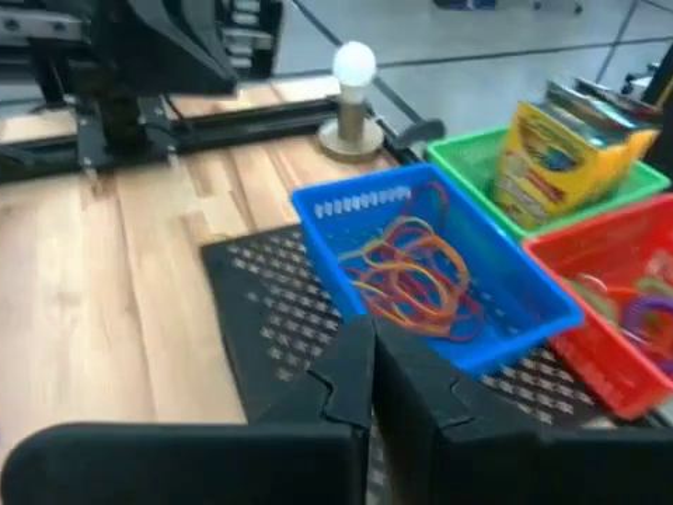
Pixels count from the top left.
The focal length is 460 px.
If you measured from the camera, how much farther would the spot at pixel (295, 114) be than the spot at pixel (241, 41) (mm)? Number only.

426

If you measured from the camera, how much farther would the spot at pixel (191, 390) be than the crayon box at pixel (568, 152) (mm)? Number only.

97

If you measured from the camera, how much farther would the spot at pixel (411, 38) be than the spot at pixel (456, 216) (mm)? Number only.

3121

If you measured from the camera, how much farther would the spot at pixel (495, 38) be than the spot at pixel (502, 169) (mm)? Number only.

3217

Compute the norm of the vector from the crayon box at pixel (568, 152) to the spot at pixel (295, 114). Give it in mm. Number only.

506

